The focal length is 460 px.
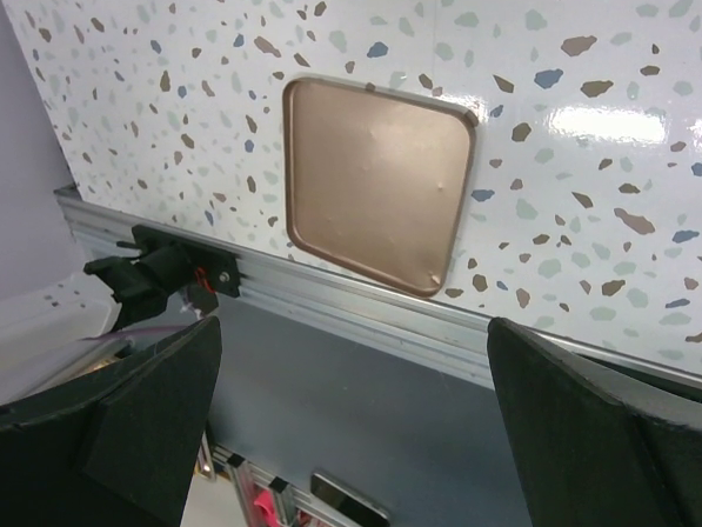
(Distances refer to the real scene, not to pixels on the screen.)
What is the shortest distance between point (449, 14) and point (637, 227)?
20.9cm

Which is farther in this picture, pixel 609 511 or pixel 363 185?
pixel 363 185

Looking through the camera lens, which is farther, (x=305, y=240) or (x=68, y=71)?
(x=68, y=71)

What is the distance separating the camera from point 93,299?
50.8cm

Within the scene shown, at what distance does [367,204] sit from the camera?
455 mm

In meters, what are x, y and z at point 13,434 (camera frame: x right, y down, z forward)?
(-0.045, 0.023, 0.061)

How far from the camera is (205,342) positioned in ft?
0.442

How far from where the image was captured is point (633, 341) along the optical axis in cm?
38.3

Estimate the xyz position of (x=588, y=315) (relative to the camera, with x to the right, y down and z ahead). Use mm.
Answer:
(205, 45, 393)

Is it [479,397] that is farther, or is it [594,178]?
[479,397]

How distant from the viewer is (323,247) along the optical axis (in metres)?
0.513

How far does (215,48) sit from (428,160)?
24.4 centimetres

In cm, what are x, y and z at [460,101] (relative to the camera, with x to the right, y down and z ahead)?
(8.6, -12.7, 36.3)

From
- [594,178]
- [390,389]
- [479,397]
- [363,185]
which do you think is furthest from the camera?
[390,389]

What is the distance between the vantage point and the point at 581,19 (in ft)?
0.975

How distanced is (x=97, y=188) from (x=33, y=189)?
0.123 m

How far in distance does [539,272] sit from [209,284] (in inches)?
17.30

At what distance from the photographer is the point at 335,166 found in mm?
454

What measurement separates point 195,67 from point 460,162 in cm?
29.9

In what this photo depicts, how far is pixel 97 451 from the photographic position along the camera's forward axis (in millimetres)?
80

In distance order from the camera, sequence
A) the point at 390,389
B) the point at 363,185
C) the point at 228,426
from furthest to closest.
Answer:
the point at 228,426
the point at 390,389
the point at 363,185

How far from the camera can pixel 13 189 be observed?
0.716 metres

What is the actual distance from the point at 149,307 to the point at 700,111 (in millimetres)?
572
